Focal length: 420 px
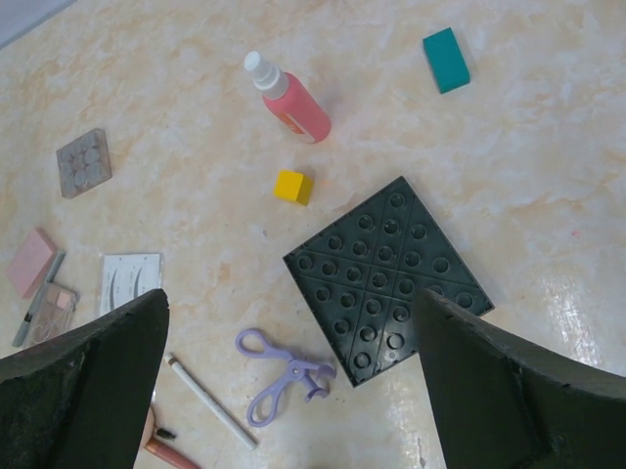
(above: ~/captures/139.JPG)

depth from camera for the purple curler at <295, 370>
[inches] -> 14.3in
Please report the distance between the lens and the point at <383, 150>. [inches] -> 14.9in
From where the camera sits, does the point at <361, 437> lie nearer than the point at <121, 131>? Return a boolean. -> true
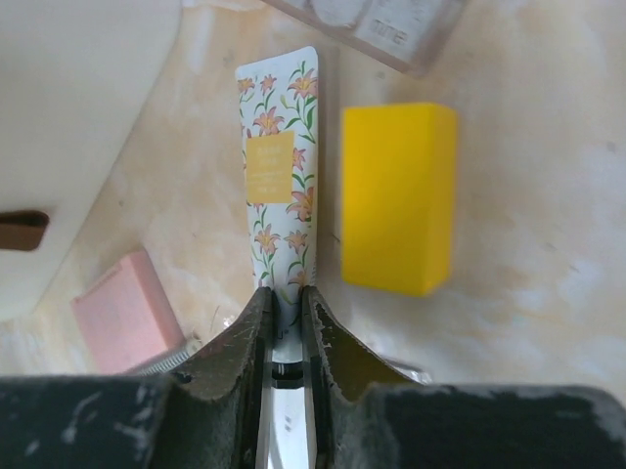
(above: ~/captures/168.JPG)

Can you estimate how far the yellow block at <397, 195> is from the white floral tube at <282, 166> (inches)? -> 1.7in
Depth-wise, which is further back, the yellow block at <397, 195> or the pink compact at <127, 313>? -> the pink compact
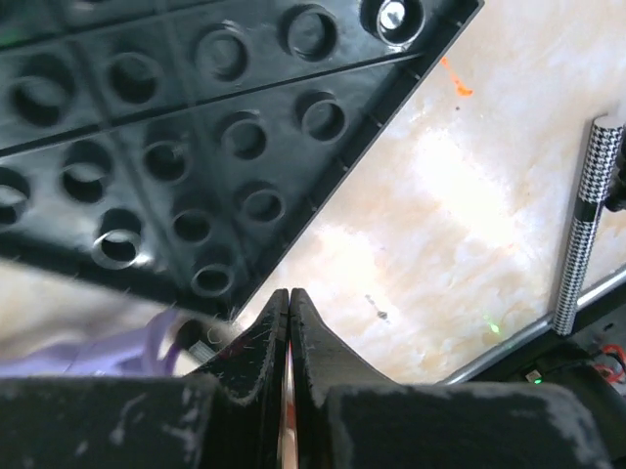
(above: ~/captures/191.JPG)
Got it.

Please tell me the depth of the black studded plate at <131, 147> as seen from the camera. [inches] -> 4.4in
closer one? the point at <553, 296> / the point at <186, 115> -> the point at <186, 115>
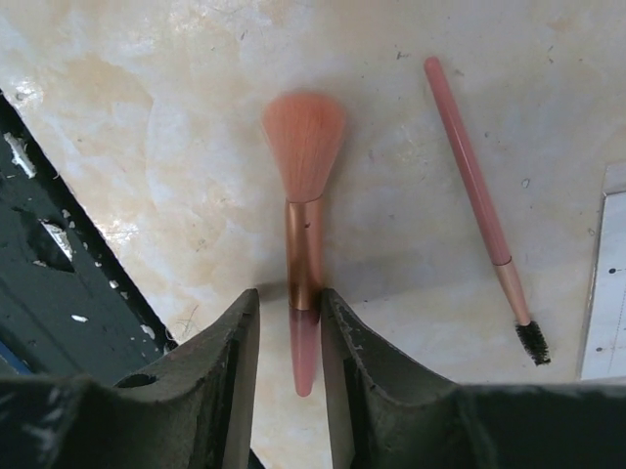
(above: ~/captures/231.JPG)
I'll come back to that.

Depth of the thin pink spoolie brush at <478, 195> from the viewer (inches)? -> 4.9in
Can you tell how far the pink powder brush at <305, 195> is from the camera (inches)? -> 4.9in
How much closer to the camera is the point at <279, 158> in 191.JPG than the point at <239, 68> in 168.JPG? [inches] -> 1.0in
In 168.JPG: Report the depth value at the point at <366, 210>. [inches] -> 4.6in
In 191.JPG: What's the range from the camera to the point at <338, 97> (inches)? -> 4.7in
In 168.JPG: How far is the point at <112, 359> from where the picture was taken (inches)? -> 9.1in
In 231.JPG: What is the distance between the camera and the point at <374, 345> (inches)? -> 3.7in
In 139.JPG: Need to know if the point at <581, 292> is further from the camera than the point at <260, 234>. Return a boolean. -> false
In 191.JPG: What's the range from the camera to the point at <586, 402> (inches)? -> 8.9in
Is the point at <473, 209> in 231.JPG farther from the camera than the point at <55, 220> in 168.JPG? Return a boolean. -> false
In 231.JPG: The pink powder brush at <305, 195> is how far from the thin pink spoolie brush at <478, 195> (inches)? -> 2.0in
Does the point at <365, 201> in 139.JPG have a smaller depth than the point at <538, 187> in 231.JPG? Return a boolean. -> false
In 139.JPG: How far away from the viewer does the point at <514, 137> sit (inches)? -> 13.5in
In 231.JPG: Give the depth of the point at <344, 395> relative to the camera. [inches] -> 3.2in
